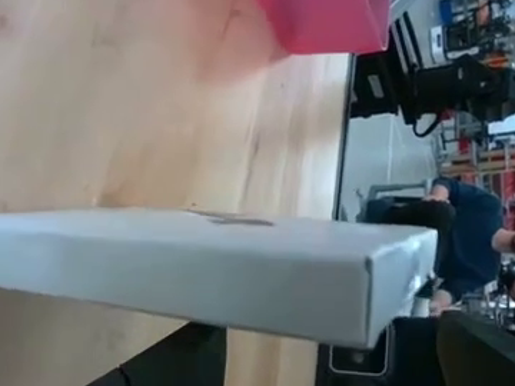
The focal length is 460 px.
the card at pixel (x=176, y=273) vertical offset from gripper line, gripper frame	Up 0.9 inches
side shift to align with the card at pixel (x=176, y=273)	Left 1.2 inches
